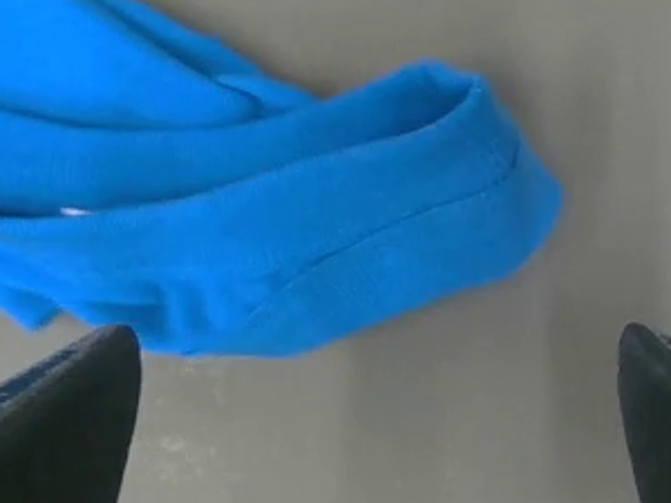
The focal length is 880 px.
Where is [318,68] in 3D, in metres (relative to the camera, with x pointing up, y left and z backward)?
(0.050, 0.004, -0.239)

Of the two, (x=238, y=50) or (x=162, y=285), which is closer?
(x=162, y=285)

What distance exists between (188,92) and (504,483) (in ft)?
0.417

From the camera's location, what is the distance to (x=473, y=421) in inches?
8.74

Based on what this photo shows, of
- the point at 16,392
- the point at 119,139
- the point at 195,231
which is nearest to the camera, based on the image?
the point at 16,392

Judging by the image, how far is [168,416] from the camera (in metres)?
0.249

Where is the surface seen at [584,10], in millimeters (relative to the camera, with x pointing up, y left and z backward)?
(61, -63, -217)

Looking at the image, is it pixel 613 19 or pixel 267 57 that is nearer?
pixel 613 19

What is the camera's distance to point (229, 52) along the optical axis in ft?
0.759

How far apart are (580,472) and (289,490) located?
7.7cm

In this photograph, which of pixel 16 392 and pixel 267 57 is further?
pixel 267 57

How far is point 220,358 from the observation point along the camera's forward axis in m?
0.245

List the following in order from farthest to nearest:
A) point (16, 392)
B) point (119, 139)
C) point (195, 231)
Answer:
1. point (119, 139)
2. point (195, 231)
3. point (16, 392)

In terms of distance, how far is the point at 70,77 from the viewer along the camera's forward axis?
24.0 cm

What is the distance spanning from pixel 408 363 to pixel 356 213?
0.051 m

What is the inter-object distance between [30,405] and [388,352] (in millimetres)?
132

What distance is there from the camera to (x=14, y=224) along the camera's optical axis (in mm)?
222

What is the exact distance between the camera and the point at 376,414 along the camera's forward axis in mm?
230

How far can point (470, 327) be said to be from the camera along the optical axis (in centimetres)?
22.3

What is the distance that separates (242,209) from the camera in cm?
20.1

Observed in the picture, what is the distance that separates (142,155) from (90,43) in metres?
0.035

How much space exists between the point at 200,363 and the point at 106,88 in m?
0.078

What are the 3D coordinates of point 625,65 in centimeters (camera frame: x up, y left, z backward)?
(4.6, -7.2, -21.3)
